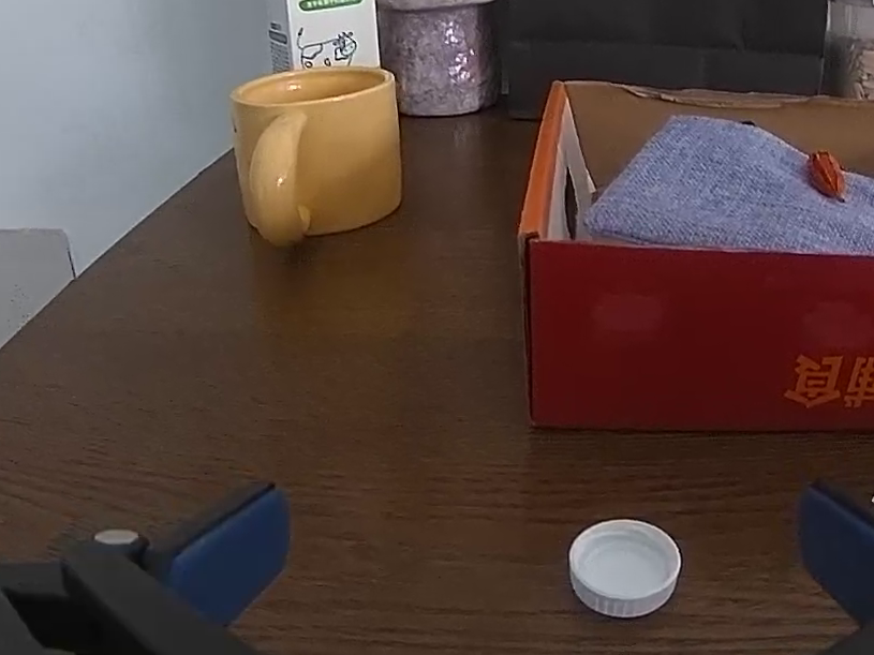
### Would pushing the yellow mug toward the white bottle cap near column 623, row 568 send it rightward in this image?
Yes.

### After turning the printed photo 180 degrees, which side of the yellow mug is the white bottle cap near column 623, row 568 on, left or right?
Left.

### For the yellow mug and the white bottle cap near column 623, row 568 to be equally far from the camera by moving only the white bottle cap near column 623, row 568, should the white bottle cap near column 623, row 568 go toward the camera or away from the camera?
Away from the camera.

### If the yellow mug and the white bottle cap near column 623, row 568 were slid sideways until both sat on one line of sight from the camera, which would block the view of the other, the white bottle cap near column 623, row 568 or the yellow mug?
The white bottle cap.

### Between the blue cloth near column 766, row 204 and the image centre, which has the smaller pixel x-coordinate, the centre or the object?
The centre.

